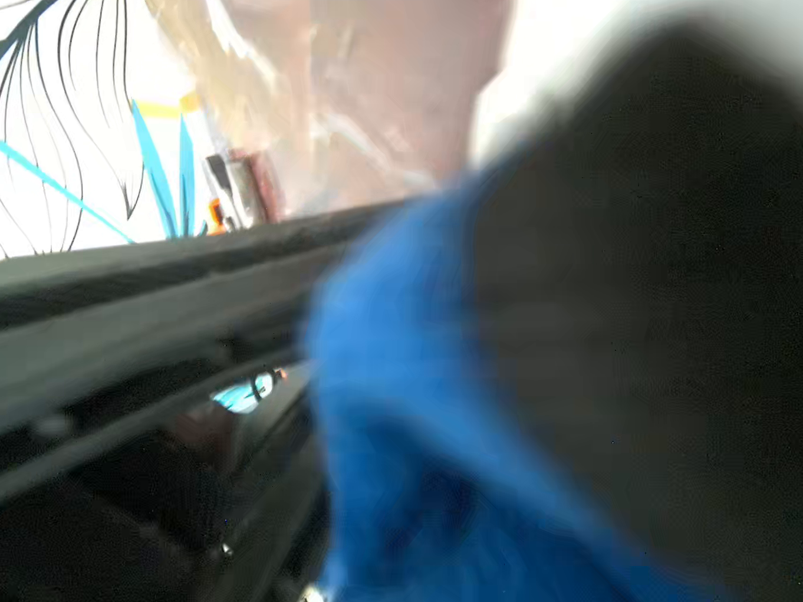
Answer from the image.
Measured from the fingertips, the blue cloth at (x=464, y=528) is 4 cm away.
